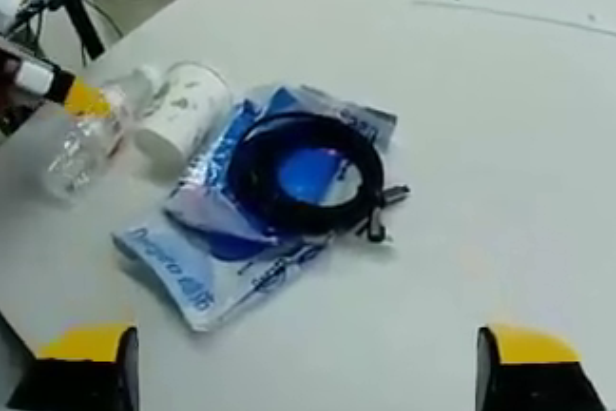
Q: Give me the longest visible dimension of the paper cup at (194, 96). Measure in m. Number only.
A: 0.092
